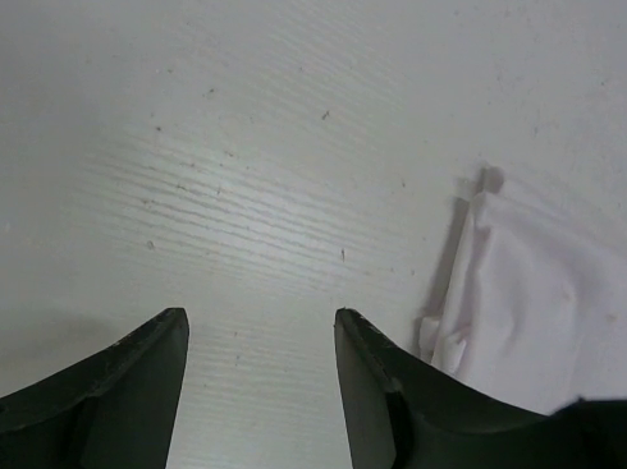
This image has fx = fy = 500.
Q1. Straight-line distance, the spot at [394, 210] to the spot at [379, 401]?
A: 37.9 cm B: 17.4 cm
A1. B: 17.4 cm

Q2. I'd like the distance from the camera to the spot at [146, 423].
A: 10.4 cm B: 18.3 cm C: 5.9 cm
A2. A: 10.4 cm

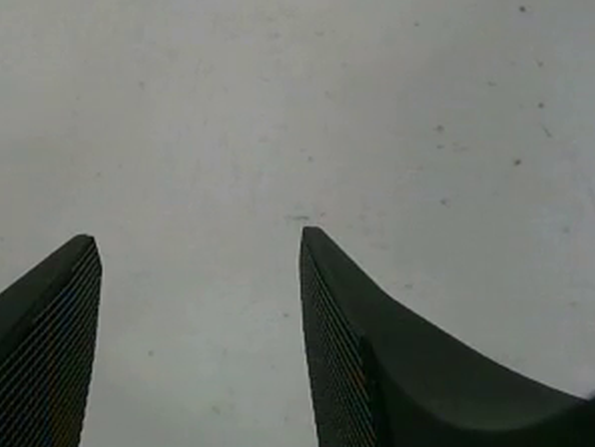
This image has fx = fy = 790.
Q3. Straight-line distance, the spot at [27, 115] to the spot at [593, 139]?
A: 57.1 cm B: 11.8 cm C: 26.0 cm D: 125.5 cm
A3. C: 26.0 cm

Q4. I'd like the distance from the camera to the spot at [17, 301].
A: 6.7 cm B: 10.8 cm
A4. B: 10.8 cm

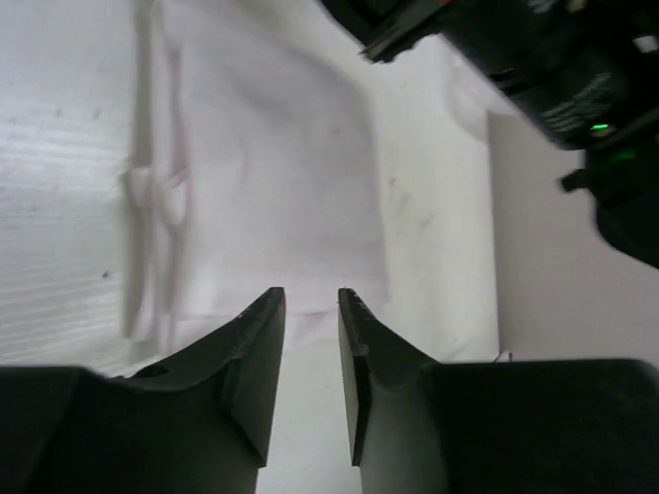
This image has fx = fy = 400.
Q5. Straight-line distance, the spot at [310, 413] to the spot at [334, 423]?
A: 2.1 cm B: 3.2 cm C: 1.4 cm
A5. B: 3.2 cm

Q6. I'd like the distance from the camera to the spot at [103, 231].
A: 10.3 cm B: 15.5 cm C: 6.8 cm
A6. B: 15.5 cm

